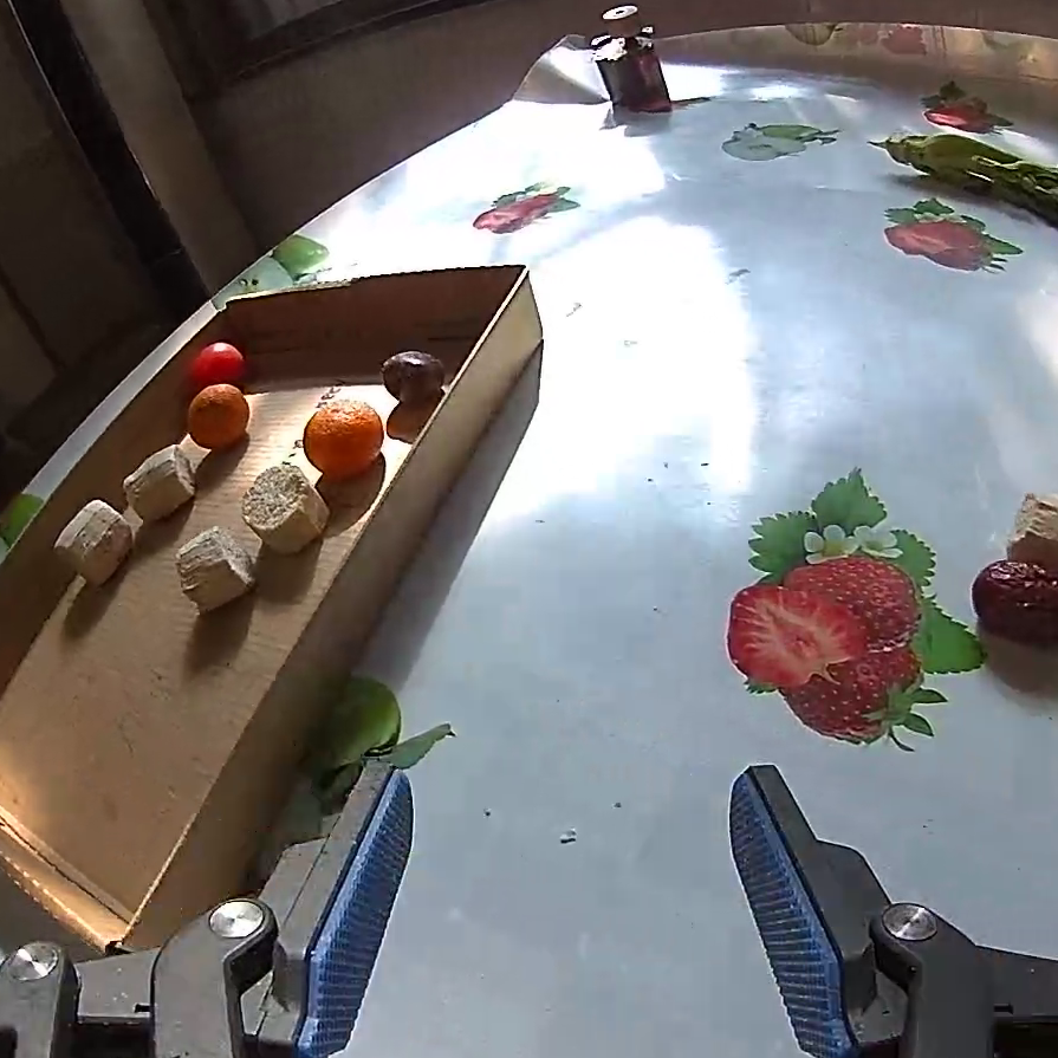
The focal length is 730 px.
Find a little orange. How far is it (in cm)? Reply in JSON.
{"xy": [344, 432], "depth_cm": 26.9}
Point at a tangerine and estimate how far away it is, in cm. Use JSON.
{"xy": [220, 410], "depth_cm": 31.0}
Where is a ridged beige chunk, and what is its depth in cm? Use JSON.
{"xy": [285, 512], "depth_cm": 25.1}
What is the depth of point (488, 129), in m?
0.558
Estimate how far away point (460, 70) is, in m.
1.250
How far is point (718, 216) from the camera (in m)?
0.368
